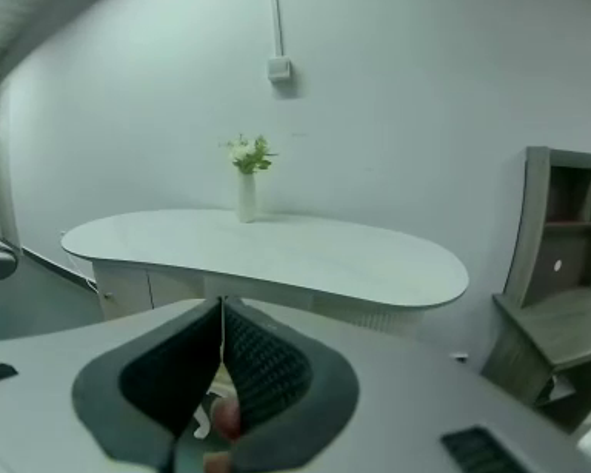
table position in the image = (267, 251)
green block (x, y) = Not found.
